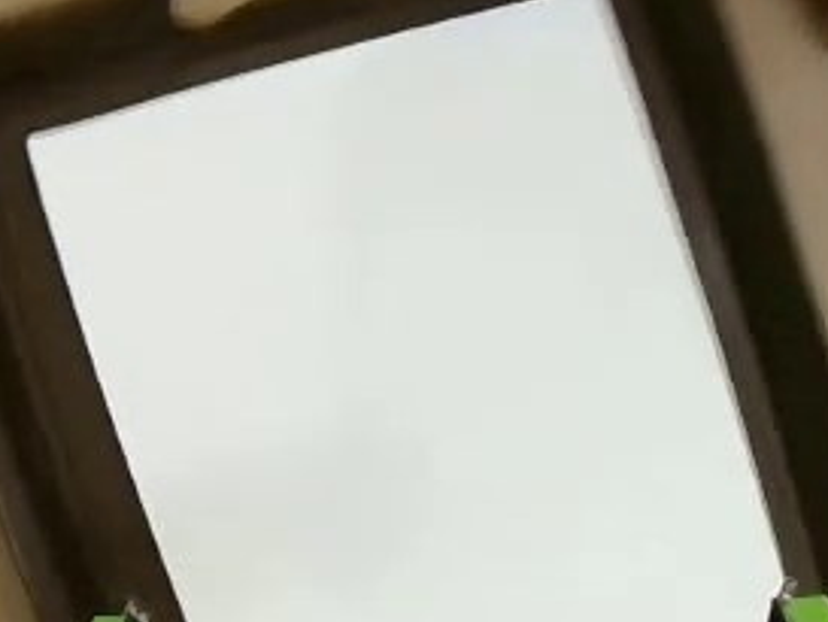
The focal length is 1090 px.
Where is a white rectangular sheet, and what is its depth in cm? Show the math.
Position in the image: (383, 277)
Edges: (159, 543), (720, 365)
Size in the image = √((720 - 159)² + (543 - 365)²) = 589 px
Physical size ≈ 20.9 cm
Depth = focal length · physical size / size in the image = 1090 · 20.9 / 589 = 38.7 cm
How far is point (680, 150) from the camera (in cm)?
39.6
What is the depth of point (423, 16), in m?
0.373
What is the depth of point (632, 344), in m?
0.387
